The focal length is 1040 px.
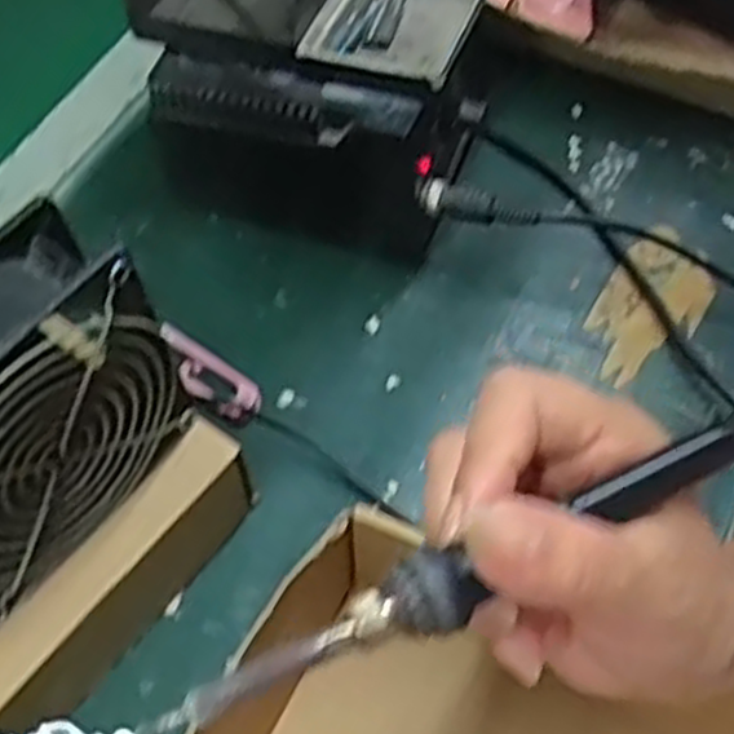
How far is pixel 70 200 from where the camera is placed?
1.853ft

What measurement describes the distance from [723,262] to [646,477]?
29.8cm

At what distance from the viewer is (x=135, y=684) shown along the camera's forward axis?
0.43 m

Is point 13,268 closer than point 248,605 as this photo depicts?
Yes

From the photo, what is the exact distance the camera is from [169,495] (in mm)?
427

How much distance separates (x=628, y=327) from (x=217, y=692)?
328mm

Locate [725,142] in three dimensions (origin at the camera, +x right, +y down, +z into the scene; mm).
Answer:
(198, -124, 576)

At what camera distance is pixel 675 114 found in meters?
0.59

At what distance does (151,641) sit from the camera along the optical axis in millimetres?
440

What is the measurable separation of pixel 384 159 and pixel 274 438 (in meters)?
0.15

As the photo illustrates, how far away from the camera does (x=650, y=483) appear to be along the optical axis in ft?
0.91

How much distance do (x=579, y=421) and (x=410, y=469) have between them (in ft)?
0.68

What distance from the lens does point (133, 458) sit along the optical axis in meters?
0.41

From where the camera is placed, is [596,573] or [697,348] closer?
[596,573]

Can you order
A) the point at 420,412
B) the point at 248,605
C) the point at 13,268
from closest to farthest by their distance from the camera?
the point at 13,268
the point at 248,605
the point at 420,412

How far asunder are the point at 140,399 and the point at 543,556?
0.19 metres

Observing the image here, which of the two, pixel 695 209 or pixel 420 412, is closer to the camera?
pixel 420 412

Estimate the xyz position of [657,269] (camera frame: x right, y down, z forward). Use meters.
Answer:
(0.148, -0.050, 0.530)

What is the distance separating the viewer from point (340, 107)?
48.3 centimetres

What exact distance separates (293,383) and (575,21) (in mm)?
293

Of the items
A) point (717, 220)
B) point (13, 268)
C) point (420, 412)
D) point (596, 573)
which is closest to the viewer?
point (596, 573)

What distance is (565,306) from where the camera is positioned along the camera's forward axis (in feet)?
1.75

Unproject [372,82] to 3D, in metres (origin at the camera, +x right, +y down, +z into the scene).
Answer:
(0.003, -0.129, 0.475)
